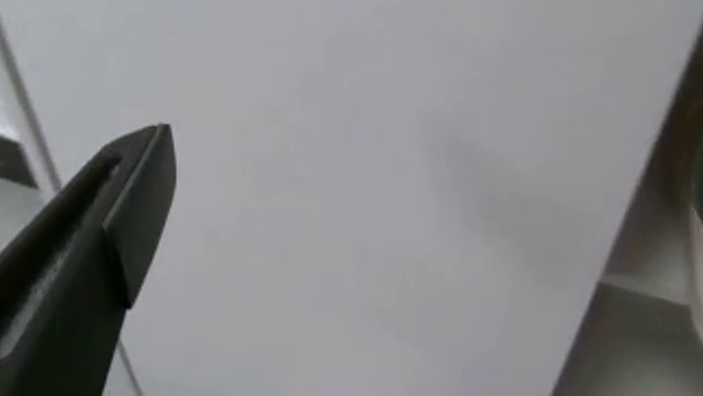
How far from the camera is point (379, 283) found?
13.28 inches

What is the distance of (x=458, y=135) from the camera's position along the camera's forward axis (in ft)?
0.865

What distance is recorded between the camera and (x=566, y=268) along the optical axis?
0.289 metres

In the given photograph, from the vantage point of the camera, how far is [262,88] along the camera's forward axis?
0.923 feet

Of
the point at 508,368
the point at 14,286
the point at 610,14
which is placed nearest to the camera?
the point at 14,286

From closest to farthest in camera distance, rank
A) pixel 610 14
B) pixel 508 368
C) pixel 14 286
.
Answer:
pixel 14 286 → pixel 610 14 → pixel 508 368

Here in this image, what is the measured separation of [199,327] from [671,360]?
0.395 m

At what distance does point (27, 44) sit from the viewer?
12.25 inches

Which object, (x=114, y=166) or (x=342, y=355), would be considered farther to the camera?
(x=342, y=355)

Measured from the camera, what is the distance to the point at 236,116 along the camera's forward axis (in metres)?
0.297

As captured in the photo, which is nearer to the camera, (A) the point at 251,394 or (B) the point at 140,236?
(B) the point at 140,236

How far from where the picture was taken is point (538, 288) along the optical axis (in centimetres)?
30.2

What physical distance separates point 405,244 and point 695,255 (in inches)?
6.81

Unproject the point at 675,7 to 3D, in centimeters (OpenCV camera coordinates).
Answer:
(9.7, -5.7, 20.4)

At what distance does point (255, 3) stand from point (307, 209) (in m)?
0.100

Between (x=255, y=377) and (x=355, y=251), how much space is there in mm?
152

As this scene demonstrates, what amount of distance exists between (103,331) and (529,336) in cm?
25.7

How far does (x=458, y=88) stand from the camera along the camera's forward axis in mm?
249

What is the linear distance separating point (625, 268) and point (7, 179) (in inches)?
30.95

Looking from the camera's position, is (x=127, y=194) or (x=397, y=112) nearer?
(x=127, y=194)

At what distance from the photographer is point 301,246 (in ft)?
1.111

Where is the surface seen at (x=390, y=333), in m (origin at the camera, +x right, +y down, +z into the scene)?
(0.020, 0.069, 0.361)

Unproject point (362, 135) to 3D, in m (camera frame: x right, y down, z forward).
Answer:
(0.004, -0.025, 0.280)
